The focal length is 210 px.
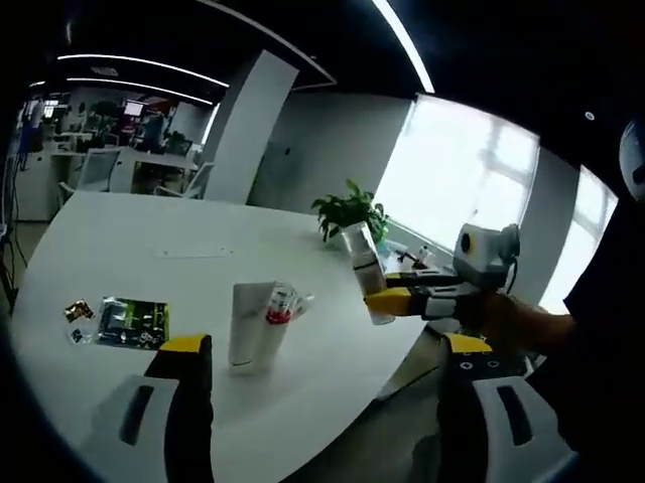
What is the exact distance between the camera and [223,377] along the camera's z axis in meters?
0.265

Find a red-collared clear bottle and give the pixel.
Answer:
(278,307)

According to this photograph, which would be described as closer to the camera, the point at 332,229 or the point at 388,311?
the point at 388,311

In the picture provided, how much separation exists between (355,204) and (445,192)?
1727mm

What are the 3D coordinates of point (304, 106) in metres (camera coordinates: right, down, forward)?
(-0.403, -2.516, 3.382)

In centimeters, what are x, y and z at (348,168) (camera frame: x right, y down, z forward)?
(30.6, -103.6, 289.9)

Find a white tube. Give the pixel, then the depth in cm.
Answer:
(251,327), 26.0 cm

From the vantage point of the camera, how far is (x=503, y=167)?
1719mm

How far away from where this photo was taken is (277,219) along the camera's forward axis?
1.240 metres

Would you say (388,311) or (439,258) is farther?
(439,258)

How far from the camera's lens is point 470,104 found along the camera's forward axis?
183.6 cm

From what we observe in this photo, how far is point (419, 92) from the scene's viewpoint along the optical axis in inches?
87.96

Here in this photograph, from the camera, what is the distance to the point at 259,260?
2.284 ft

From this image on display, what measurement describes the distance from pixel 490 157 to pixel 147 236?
9.736ft

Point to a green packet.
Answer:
[131, 320]

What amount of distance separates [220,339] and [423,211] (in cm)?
249.5

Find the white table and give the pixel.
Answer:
[121,242]

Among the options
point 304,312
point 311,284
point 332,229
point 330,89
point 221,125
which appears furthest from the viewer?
point 330,89

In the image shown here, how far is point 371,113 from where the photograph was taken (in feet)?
8.771

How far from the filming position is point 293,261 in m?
0.801

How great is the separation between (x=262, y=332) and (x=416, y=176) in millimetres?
2600

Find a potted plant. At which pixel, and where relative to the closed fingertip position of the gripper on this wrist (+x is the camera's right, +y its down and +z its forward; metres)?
[348, 211], offset (0.111, -0.200, 0.940)
